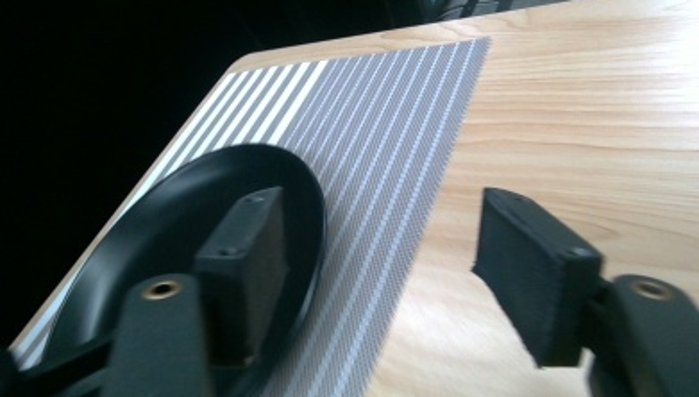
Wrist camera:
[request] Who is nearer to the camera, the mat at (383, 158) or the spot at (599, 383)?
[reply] The spot at (599, 383).
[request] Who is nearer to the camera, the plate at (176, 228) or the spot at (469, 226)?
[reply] The spot at (469, 226).
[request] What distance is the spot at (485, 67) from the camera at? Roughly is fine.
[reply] 27 cm.
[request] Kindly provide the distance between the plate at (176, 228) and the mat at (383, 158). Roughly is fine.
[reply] 17 cm.
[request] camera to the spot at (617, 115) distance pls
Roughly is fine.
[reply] 20 cm.
